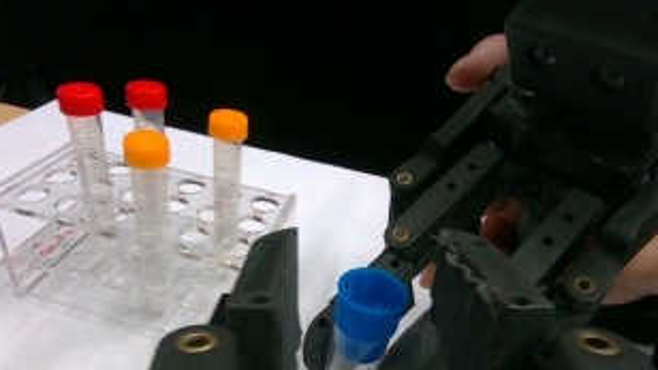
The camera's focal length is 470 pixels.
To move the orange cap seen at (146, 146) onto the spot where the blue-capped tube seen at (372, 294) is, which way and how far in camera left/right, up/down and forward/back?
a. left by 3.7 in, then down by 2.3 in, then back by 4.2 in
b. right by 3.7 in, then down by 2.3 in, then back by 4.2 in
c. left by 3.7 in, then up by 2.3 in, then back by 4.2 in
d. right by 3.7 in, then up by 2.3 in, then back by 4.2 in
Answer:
b
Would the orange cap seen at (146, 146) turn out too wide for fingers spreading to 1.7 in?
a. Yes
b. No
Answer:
b
